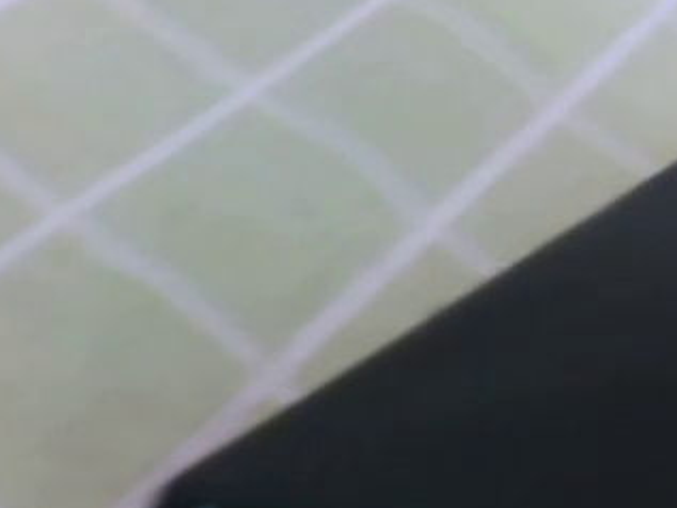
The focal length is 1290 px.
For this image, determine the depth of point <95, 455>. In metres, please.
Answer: 0.166 m
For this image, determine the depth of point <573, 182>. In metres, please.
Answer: 0.235 m
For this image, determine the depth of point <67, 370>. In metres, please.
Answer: 0.173 m
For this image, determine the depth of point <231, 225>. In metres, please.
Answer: 0.201 m
